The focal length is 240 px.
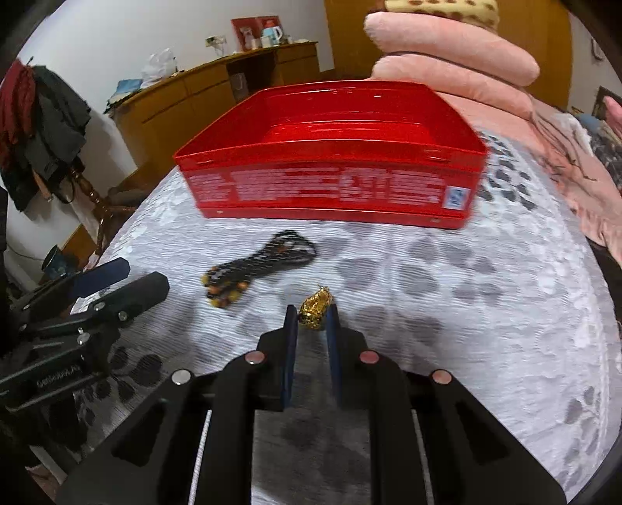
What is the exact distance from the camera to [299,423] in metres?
0.099

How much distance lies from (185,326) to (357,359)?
0.122 metres

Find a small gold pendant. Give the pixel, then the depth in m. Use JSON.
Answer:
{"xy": [316, 307], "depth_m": 0.127}

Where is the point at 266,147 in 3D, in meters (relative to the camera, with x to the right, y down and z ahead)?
(-0.031, -0.071, 0.145)

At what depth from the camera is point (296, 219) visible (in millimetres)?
193

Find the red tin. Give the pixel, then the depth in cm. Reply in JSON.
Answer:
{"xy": [331, 190], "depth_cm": 16.3}

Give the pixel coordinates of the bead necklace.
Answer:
(257, 268)

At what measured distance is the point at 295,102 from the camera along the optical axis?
1.014 feet

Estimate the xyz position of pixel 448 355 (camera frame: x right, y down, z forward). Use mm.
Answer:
(76, 56, 108)

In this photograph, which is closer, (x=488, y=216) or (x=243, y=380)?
(x=243, y=380)

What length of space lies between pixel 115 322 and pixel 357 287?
140 millimetres

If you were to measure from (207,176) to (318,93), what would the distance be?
0.230 meters

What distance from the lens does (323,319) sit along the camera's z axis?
127mm

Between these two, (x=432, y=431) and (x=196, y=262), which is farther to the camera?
(x=196, y=262)

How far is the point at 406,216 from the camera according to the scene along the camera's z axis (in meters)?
0.167

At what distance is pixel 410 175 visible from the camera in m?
0.139

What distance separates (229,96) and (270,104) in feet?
5.089

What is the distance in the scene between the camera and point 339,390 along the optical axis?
0.218ft

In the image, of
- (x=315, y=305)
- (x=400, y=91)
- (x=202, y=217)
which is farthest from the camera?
(x=400, y=91)

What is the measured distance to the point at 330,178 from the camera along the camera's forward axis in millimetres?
155
